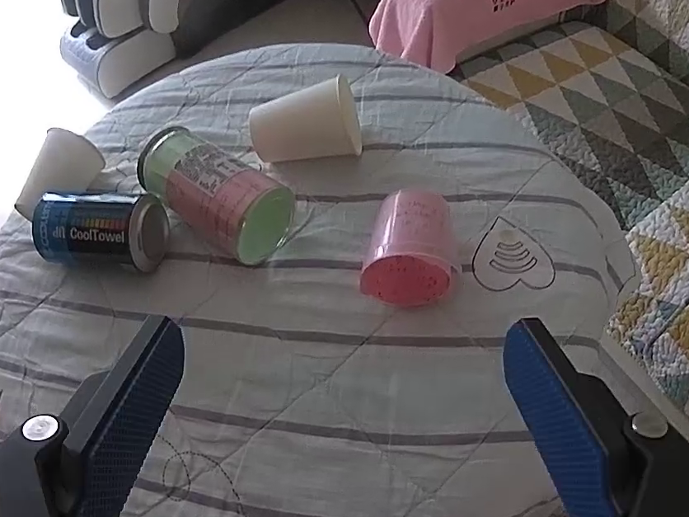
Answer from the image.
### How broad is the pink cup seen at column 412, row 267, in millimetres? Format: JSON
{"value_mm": 60}

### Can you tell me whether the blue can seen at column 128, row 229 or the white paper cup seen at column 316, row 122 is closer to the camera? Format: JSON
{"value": "blue can"}

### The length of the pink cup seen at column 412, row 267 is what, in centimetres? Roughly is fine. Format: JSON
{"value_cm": 8}

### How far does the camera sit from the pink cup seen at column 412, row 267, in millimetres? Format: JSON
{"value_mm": 327}

